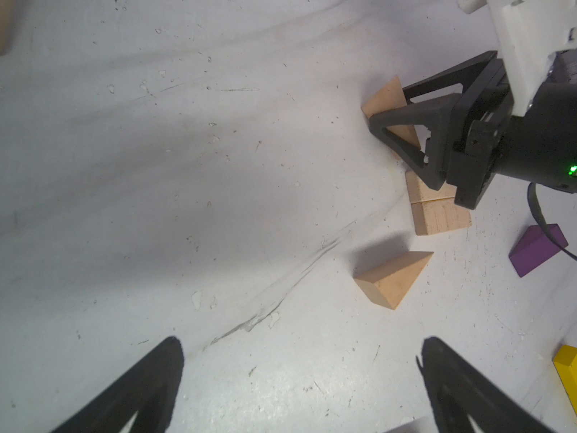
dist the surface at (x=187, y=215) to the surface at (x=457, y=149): 196 millimeters
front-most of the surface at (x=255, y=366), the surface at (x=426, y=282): the surface at (x=255, y=366)
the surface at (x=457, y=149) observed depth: 165 millimeters
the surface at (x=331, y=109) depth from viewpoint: 215 millimeters
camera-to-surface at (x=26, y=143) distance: 154 millimeters
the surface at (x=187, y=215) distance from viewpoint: 173 millimeters
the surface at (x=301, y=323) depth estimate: 187 millimeters
